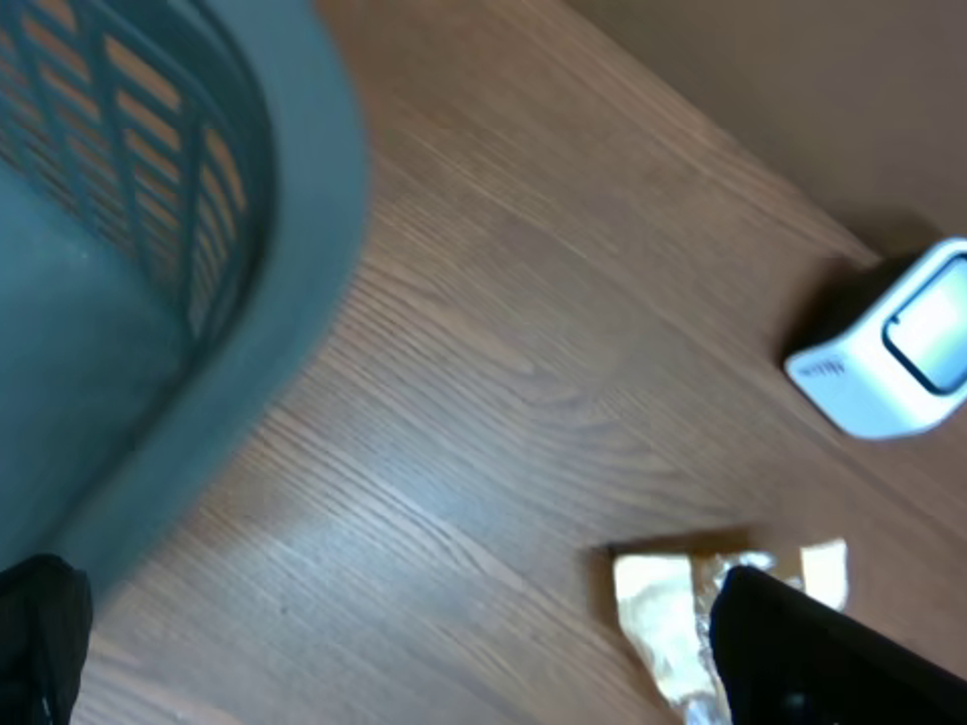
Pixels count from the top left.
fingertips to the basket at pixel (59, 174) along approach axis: 24.6 centimeters
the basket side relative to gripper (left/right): left
